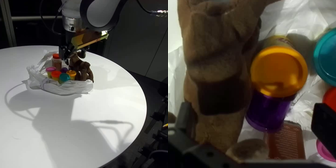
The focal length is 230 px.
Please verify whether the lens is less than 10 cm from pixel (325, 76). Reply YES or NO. NO
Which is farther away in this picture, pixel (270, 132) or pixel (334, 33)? For pixel (270, 132) versus pixel (334, 33), the deeper object is pixel (270, 132).
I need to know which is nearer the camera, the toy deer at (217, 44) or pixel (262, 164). Weighing the toy deer at (217, 44) against pixel (262, 164) for camera distance, the nearer is pixel (262, 164).
